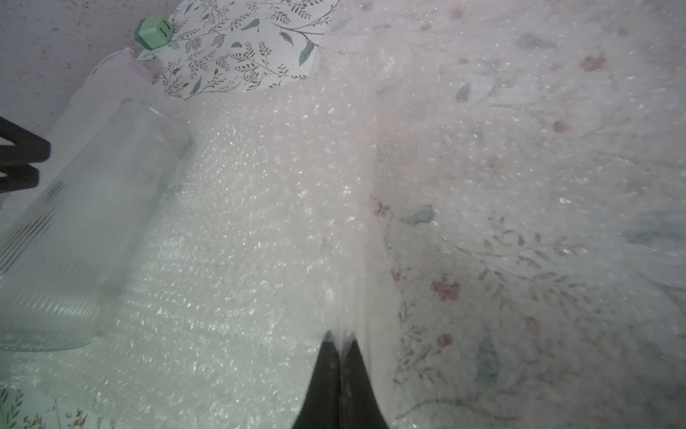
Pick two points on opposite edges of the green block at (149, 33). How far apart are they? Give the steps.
Physical size ≈ 6.1 cm
Edges: (135, 38), (171, 26)
Size in the image = √((171 − 135)² + (38 − 26)²) = 38 px
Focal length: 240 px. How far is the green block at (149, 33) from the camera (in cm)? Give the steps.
Distance from the camera = focal length × physical size ÷ size in the image = 240 × 6.1 ÷ 38 = 38.5 cm
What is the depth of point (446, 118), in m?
0.20
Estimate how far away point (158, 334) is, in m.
0.20
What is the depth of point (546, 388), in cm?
12.8
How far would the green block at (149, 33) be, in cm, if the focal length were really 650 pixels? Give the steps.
Distance from the camera = focal length × physical size ÷ size in the image = 650 × 6.1 ÷ 38 = 104.3 cm
